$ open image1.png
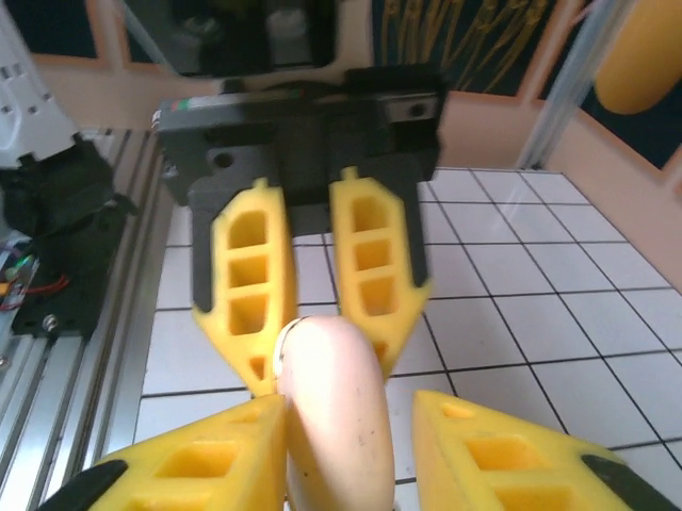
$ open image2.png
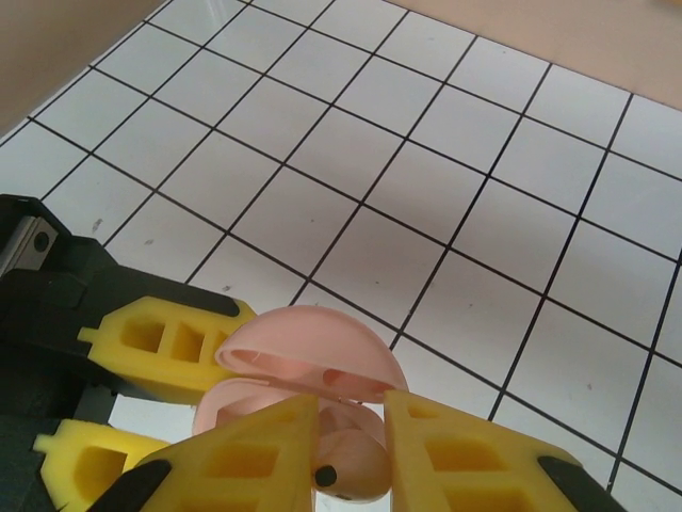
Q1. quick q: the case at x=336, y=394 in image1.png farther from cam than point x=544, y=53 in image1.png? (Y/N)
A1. N

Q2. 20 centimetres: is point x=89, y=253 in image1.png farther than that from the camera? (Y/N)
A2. Y

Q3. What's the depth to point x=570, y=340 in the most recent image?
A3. 37.6 centimetres

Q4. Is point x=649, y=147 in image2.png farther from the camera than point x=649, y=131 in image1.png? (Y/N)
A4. N

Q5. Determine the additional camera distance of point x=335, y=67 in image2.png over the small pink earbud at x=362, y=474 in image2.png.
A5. 44.5 centimetres

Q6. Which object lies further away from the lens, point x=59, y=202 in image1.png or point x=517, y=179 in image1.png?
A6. point x=517, y=179 in image1.png

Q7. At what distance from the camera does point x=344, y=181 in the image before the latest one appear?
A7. 12.2 centimetres

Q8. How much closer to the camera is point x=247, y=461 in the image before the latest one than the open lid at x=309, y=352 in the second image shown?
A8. 2.0 centimetres

